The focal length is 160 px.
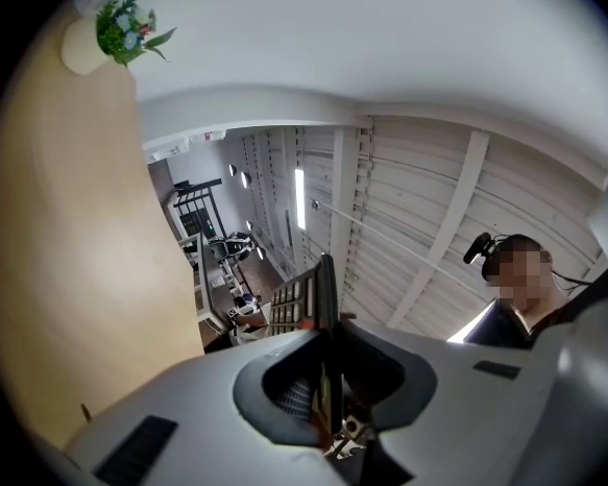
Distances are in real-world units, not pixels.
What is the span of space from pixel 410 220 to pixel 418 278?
0.797 meters

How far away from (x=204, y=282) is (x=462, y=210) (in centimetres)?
226.4

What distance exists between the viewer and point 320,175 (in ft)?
10.281

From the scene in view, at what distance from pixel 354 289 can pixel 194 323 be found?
3.644 metres

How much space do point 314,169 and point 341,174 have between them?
1.265m

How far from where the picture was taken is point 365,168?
2.123 meters

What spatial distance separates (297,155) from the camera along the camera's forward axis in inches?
141.58

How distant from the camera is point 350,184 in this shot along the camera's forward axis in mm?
2351

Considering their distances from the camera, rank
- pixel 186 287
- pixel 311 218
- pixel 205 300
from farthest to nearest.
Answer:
pixel 311 218
pixel 205 300
pixel 186 287

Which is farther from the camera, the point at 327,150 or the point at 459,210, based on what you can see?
the point at 327,150

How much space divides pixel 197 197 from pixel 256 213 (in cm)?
264.6

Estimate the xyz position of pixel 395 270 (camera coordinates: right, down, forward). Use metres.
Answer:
(1.538, 0.470, 2.349)

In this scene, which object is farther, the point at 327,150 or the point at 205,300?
the point at 327,150

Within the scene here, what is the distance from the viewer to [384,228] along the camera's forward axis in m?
2.261

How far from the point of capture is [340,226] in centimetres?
282.3

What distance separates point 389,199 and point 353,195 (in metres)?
0.676

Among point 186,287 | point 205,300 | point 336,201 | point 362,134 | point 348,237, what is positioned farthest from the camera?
point 348,237

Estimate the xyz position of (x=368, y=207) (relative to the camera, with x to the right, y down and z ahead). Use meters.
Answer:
(1.035, -0.593, 2.368)

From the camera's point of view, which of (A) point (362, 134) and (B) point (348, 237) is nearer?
(A) point (362, 134)

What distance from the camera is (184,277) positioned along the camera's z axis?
698mm

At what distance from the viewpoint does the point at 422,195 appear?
60.37 inches

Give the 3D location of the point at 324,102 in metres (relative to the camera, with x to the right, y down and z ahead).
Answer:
(0.158, -1.378, 1.235)

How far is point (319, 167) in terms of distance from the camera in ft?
10.026
